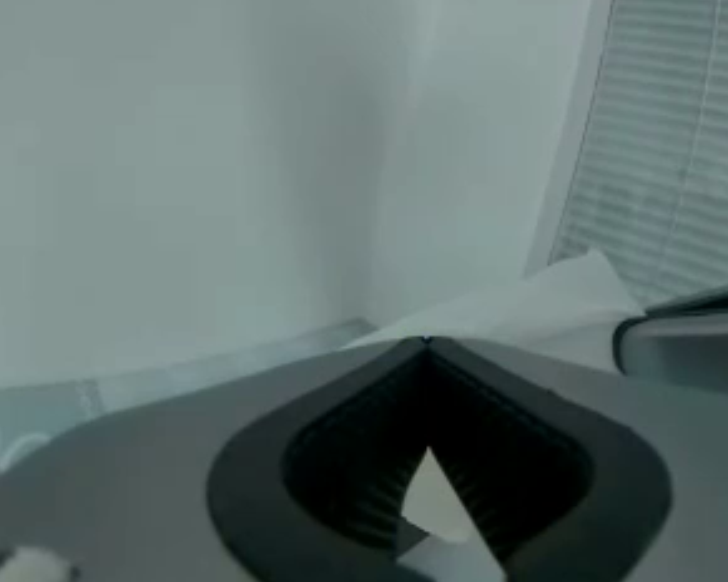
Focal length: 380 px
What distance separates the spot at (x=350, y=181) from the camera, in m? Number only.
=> 0.613
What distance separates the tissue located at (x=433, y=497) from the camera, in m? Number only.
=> 0.340
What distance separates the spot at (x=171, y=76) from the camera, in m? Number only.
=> 0.360
